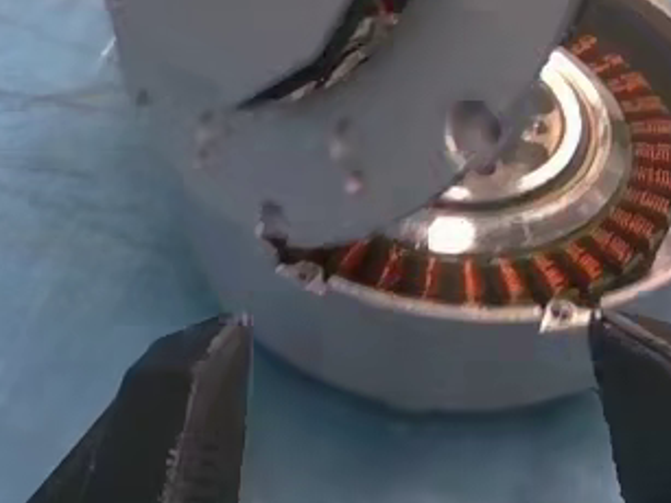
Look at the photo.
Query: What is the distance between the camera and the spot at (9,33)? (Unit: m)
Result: Around 0.196 m.
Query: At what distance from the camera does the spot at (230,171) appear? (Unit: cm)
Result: Around 11.5 cm.
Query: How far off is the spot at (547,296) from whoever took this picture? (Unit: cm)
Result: Around 12.6 cm.
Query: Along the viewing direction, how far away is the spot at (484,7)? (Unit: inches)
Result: Around 3.3 in.
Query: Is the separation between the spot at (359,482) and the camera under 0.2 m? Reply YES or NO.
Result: YES.
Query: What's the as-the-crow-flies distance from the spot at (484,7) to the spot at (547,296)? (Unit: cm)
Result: Around 5.5 cm.
